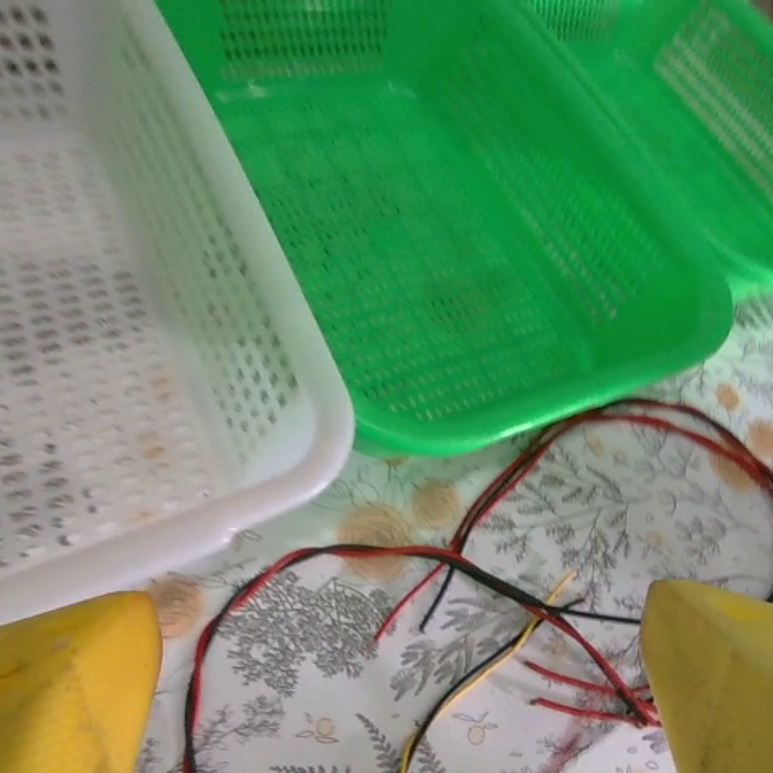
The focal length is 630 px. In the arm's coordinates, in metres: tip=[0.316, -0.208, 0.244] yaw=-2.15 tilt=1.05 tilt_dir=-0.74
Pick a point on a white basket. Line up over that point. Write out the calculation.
White basket: pixel (102, 395)
Where the gripper would land: (266, 732)
Offset right in the image ≈ -0.102 m
Offset up in the image ≈ 0.153 m
Image right, in the arm's axes = (cos(yaw), sin(yaw)) = (cos(-2.15), sin(-2.15)) = (-0.547, -0.837)
Image up, in the arm's axes = (-sin(yaw), cos(yaw)) = (0.837, -0.547)
Move = offset right × image right + offset up × image up = -0.102 × (-0.547, -0.837) + 0.153 × (0.837, -0.547) = (0.184, 0.002) m
Goal = tip + move = (0.316, -0.208) + (0.184, 0.002) = (0.500, -0.206) m
Distance to move = √(0.184² + 0.002²) = 0.184 m
Lined up already (within 0.02 m)? 0.184 ≥ 0.02, so no
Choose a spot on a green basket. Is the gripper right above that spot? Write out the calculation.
Green basket: pixel (500, 281)
Where the gripper would land: (266, 732)
Offset right in the image ≈ 0.135 m
Offset up in the image ≈ 0.284 m
Image right, in the arm's axes = (cos(yaw), sin(yaw)) = (cos(-2.15), sin(-2.15)) = (-0.547, -0.837)
Image up, in the arm's axes = (-sin(yaw), cos(yaw)) = (0.837, -0.547)
Move = offset right × image right + offset up × image up = 0.135 × (-0.547, -0.837) + 0.284 × (0.837, -0.547) = (0.164, -0.268) m
Goal = tip + move = (0.316, -0.208) + (0.164, -0.268) = (0.480, -0.476) m
Distance to move = √(0.164² + (-0.268)²) = 0.314 m
Lined up (within 0.02 m)? 0.314 ≥ 0.02, so no
